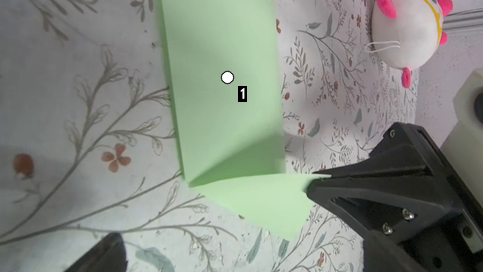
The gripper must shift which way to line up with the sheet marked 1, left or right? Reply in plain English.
With respect to the fingers, the sheet marked 1 is located on the left.

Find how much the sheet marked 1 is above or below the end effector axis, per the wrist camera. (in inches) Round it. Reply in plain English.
Relative to where the jaws point in the wrist view, the sheet marked 1 is 1 inch up.

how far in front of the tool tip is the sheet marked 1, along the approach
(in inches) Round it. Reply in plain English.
In the gripper's forward direction, the gap from the tips to the sheet marked 1 measures 4 inches.

